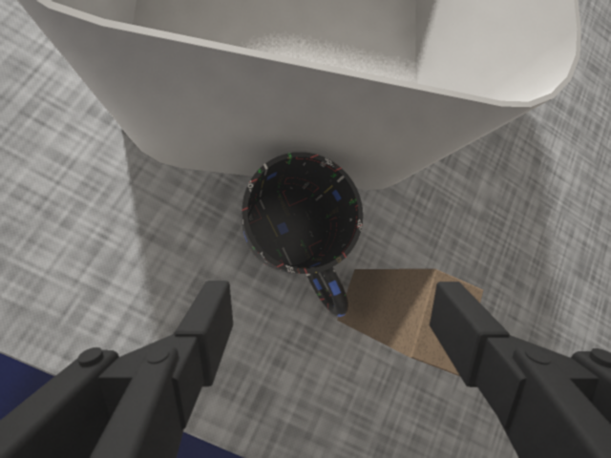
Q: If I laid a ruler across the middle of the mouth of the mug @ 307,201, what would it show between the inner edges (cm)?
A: 7.3
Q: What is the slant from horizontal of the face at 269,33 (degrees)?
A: 0
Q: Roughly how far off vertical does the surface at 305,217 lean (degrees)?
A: 90
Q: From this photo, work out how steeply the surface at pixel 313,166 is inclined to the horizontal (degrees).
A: 90
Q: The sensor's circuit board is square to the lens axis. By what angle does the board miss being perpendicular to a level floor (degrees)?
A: 75
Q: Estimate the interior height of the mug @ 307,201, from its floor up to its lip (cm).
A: 7.6
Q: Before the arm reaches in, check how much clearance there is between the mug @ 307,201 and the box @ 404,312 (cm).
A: 1.4
